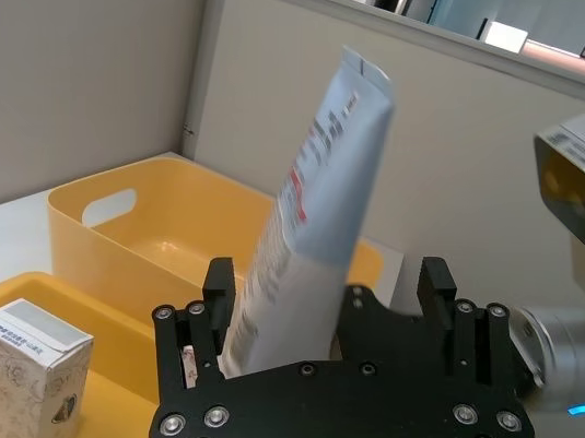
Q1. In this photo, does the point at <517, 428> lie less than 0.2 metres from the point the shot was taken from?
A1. yes

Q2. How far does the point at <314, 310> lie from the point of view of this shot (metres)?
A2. That's 0.159 metres.

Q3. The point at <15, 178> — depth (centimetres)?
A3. Its depth is about 54.1 centimetres.

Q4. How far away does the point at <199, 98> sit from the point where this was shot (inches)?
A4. Roughly 31.7 inches.

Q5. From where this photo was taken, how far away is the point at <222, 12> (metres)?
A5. Roughly 0.720 metres from the viewpoint.

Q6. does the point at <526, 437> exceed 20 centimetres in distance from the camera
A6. no

